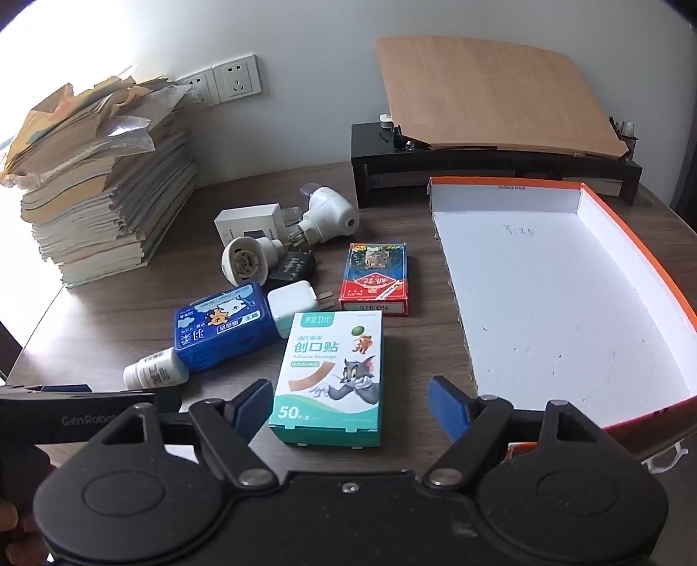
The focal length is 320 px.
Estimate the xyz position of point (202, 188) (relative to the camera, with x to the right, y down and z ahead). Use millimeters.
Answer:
(-311, -247, 604)

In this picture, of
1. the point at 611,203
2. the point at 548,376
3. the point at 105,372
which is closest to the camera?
the point at 548,376

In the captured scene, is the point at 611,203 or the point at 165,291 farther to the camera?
the point at 611,203

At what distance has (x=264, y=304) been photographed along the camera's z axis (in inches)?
10.58

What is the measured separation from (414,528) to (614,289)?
35.0cm

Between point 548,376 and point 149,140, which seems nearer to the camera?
point 548,376

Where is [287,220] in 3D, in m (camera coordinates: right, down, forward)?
(-0.076, -0.104, 0.381)

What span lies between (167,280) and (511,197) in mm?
457

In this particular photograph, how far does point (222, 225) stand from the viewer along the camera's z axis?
344mm

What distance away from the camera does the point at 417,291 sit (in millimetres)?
300

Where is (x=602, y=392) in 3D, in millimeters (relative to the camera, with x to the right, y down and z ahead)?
(196, 68, 190)

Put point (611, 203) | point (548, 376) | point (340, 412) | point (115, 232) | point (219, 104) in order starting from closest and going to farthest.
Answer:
1. point (340, 412)
2. point (548, 376)
3. point (115, 232)
4. point (611, 203)
5. point (219, 104)

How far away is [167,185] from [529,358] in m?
0.559

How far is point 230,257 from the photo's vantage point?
0.948ft

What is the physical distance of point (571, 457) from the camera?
0.053 m

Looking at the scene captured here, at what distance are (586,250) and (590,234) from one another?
46 millimetres

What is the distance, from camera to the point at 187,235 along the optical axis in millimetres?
452

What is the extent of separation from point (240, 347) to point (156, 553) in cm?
23.7

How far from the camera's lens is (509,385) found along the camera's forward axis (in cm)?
21.4

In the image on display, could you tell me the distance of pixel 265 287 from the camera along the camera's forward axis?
320 millimetres

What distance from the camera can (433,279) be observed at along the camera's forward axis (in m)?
0.309

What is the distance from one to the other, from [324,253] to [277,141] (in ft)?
1.110

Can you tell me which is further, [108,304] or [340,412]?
[108,304]
